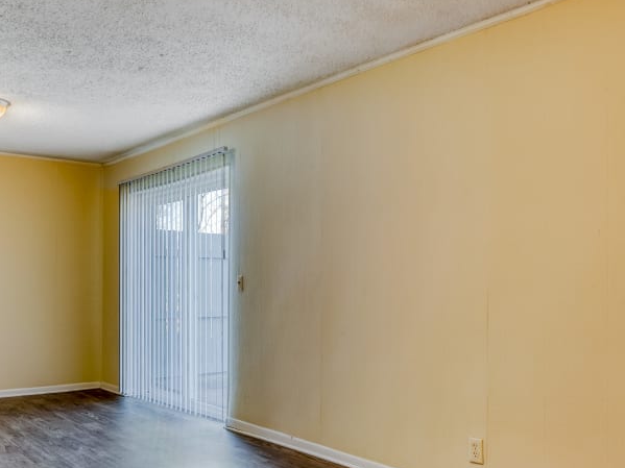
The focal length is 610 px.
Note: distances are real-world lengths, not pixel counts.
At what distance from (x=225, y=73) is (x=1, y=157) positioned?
339cm

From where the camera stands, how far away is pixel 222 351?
4.81m

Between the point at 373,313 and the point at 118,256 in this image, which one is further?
the point at 118,256

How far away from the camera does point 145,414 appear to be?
514cm

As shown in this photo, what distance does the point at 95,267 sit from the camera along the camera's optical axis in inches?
262

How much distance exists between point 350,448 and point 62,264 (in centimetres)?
412

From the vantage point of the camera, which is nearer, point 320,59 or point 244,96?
point 320,59

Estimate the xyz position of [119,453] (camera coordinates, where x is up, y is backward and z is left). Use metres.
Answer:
(-1.44, -3.90, 1.27)

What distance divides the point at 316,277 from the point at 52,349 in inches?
146

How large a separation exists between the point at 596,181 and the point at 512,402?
3.52 ft

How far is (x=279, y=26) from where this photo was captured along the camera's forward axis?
321 centimetres

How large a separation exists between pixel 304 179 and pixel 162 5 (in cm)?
156

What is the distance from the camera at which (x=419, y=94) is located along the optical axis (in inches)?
137

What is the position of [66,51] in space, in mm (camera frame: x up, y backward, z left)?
(1033, -3492, 1400)

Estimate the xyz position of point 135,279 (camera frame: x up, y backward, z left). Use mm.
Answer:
(-454, -5950, 1747)

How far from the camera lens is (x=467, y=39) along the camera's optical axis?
10.7 feet

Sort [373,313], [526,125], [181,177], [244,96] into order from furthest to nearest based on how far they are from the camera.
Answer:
1. [181,177]
2. [244,96]
3. [373,313]
4. [526,125]

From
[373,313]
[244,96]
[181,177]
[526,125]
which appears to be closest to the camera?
[526,125]

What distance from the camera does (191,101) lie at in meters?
4.50

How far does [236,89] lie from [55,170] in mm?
3147

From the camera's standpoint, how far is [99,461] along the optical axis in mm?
3729

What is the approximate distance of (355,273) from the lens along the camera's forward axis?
12.3 ft

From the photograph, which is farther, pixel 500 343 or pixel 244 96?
pixel 244 96
